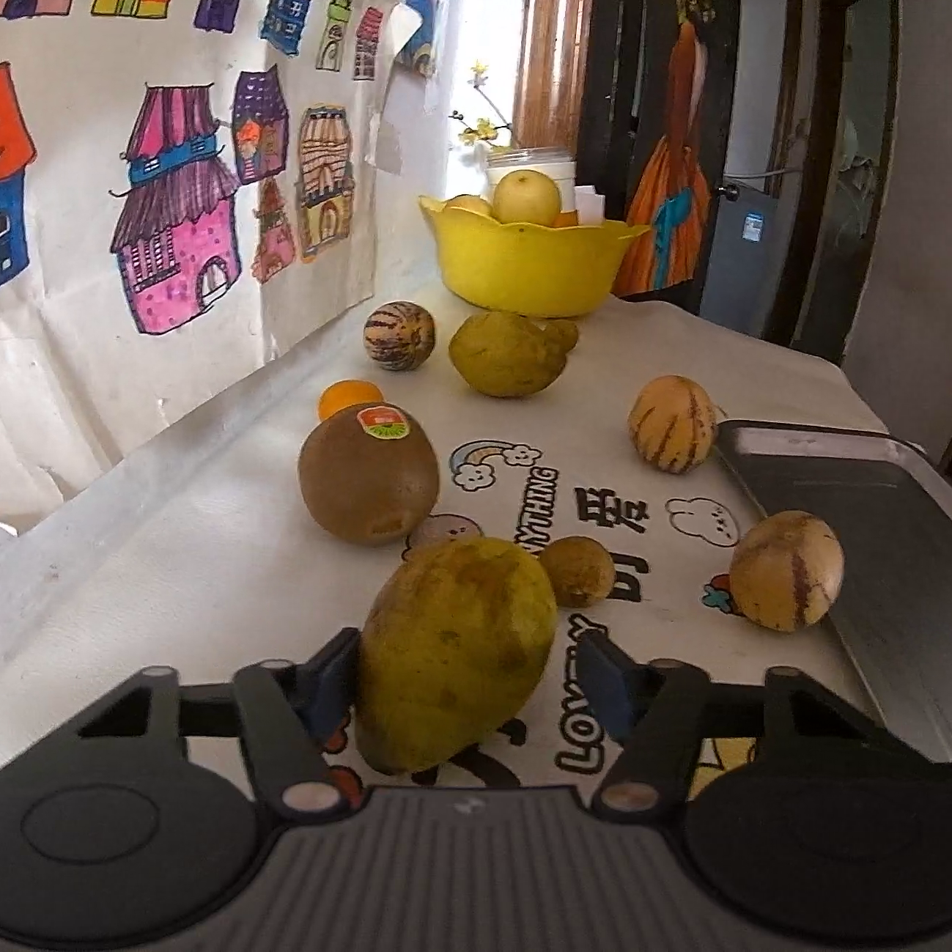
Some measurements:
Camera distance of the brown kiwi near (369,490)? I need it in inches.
7.7 inches
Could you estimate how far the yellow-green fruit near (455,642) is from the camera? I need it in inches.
4.8 inches
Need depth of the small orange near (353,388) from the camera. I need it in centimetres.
27.2 centimetres
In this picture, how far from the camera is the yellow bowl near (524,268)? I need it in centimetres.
42.6 centimetres
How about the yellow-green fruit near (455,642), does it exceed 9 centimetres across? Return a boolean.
false
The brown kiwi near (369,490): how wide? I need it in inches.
2.1 inches
